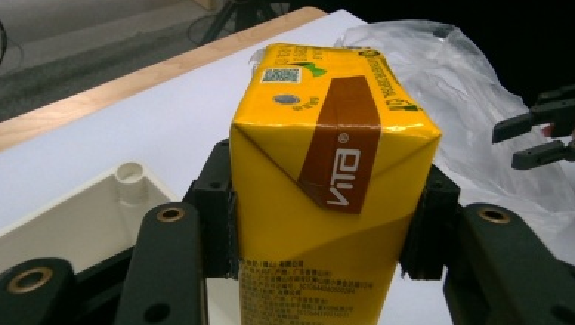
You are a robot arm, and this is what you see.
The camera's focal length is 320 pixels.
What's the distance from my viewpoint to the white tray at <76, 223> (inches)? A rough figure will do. Approximately 8 in.
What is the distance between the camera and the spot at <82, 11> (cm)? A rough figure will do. I'd say 155 cm.
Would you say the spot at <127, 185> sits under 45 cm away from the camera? Yes.
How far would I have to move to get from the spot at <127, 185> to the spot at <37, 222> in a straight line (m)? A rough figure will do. roughly 0.05 m
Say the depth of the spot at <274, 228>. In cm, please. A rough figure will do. Looks like 8 cm.
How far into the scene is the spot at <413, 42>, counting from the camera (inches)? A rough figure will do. It's about 18 in away.
